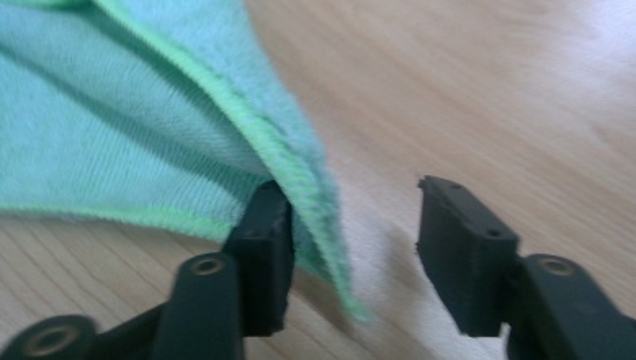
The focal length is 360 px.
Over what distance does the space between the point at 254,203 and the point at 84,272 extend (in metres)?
0.080

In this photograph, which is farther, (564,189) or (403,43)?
(403,43)

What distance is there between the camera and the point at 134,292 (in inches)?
4.71

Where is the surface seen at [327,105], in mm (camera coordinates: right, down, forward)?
(4, -31, 148)

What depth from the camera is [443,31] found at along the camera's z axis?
0.539 ft

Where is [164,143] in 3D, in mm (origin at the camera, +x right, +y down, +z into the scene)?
(-54, -13, 125)

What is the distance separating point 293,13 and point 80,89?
0.096 meters

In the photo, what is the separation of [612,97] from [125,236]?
199 millimetres

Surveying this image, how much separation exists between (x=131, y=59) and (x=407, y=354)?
136 mm

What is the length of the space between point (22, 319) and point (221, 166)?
0.271 feet

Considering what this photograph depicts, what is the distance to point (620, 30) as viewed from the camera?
16.2 cm

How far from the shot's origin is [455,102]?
14.8cm

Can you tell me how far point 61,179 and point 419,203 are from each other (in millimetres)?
124

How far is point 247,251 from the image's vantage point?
0.232ft

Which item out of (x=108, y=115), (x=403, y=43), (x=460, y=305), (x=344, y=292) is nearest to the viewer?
(x=460, y=305)

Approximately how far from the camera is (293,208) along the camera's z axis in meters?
0.093

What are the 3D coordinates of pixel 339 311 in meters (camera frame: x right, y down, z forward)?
(0.007, 0.043, 0.115)

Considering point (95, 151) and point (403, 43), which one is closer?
point (95, 151)

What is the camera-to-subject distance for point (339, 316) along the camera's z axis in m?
0.114

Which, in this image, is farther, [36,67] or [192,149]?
[36,67]

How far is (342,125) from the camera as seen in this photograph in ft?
0.473

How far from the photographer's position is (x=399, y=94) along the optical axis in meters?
0.150

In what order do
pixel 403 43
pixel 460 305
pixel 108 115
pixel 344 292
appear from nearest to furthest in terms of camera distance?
pixel 460 305 < pixel 344 292 < pixel 108 115 < pixel 403 43
